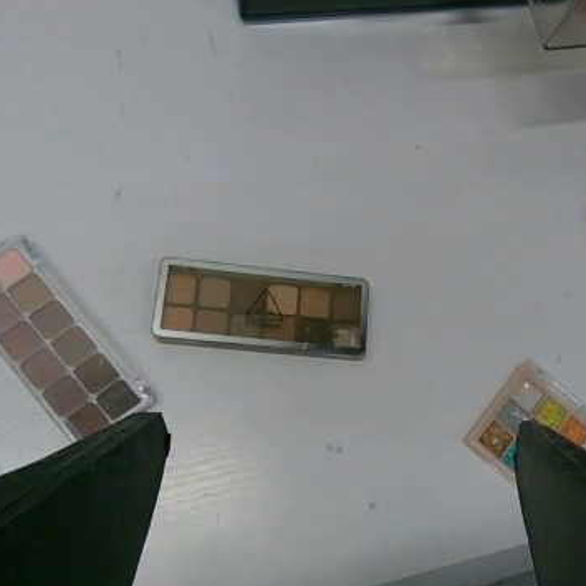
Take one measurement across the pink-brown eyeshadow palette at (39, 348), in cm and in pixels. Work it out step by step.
Real span ≈ 4.8 cm
Endpoints: (13, 369), (82, 314)
Span in pixels = √((82 - 13)² + (369 - 314)²) = 88 px
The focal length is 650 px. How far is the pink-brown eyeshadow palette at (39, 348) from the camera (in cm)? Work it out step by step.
Depth = focal length · real span / span in pixels = 650 · 4.8 / 88 = 35.5 cm
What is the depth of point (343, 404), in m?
0.400
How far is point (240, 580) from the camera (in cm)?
36.3
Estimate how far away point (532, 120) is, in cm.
48.7
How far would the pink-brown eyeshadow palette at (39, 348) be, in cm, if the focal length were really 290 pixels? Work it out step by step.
Depth = focal length · real span / span in pixels = 290 · 4.8 / 88 = 15.8 cm
